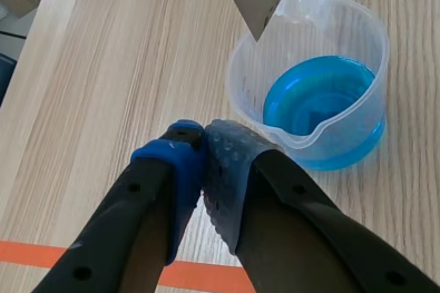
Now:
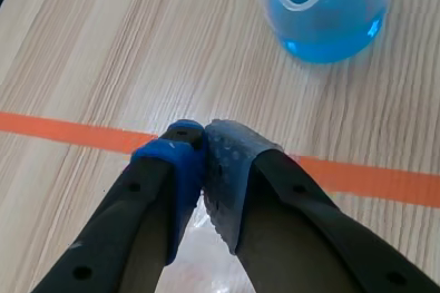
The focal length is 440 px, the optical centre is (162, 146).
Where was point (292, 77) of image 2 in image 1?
hidden
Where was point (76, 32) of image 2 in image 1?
[73, 149]
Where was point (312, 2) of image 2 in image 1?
[315, 137]
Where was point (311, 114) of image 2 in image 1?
hidden
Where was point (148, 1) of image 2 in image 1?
[141, 111]
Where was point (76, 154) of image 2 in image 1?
hidden
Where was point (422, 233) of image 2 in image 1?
out of view
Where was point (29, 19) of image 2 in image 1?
[24, 136]
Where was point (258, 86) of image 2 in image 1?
hidden
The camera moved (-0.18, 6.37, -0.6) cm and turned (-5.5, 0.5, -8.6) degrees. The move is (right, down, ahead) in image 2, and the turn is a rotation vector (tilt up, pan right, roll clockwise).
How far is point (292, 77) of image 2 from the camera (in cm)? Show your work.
In image 1: hidden, so can't triangulate
Estimated depth: about 32.2 cm
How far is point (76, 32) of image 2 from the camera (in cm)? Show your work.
In image 1: (73, 149)
Lens distortion: small
With the camera's turn undone = (73, 149) rotated by (5.5, -0.5, 8.6) degrees = (72, 93)
Shift in y = 93 - 32 = 61 px
Pixels from centre = 93 - 146 = -53 px
Depth = (focal length * move down - pixels from centre * move ahead) / shift = (440 * 6.37 - (-53) * (-0.6)) / 61 = (2802.8 - 31.8) / 61 = 2771 / 61 = 45.4 cm
